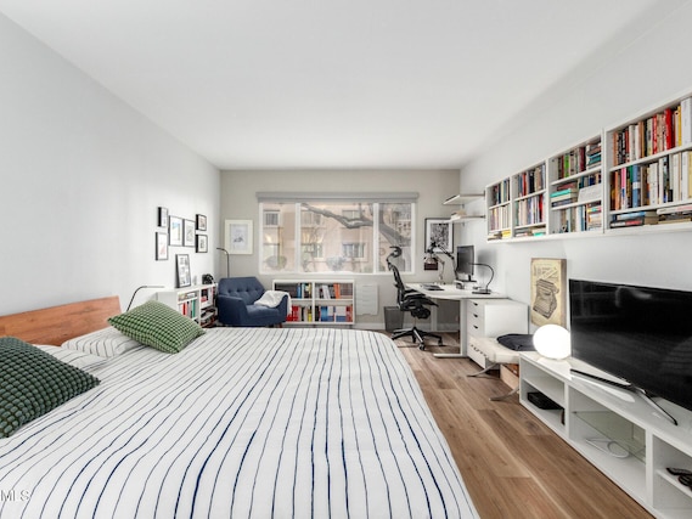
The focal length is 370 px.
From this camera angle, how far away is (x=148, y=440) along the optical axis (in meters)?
1.17

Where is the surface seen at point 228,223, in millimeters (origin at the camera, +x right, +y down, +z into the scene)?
(-1881, -579, 5776)

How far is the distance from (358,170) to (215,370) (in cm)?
442

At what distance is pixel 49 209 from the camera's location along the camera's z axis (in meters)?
2.31

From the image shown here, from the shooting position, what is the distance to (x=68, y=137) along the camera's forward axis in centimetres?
249

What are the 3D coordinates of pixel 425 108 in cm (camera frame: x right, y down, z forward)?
(72, -138, 339)

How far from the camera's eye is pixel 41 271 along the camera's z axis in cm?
226

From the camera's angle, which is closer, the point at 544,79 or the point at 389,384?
the point at 389,384

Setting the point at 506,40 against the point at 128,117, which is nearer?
the point at 506,40

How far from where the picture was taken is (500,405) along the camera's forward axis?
2938 mm

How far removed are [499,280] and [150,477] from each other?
411 cm

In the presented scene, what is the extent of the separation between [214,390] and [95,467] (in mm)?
628

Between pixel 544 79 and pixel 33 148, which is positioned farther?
pixel 544 79

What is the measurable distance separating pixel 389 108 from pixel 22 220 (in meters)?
2.88

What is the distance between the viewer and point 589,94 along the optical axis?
109 inches

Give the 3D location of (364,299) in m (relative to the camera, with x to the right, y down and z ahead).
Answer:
(0.28, 0.63, 5.77)

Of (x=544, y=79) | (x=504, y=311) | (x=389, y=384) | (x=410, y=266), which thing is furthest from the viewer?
(x=410, y=266)

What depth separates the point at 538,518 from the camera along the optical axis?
1.70 m

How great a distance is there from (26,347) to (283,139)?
10.6ft

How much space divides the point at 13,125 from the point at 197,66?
117 cm

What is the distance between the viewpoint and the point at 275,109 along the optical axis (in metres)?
3.35

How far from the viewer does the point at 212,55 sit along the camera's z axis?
2429 mm

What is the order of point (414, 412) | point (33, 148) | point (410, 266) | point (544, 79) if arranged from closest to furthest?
1. point (414, 412)
2. point (33, 148)
3. point (544, 79)
4. point (410, 266)
